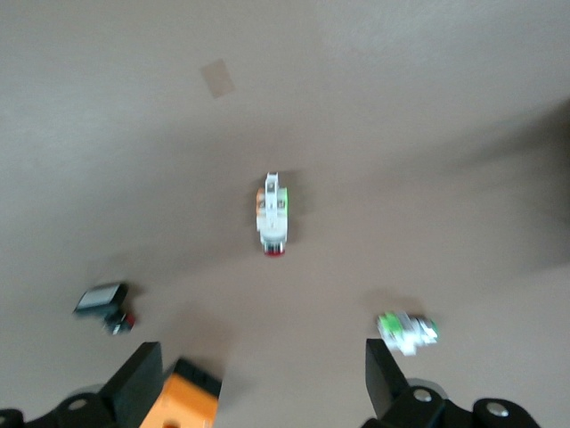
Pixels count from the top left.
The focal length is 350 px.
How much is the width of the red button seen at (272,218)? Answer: 3.0 cm
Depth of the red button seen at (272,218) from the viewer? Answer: 33.4 cm
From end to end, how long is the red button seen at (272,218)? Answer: 8.4 cm
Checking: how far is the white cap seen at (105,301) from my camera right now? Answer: 37.9 cm
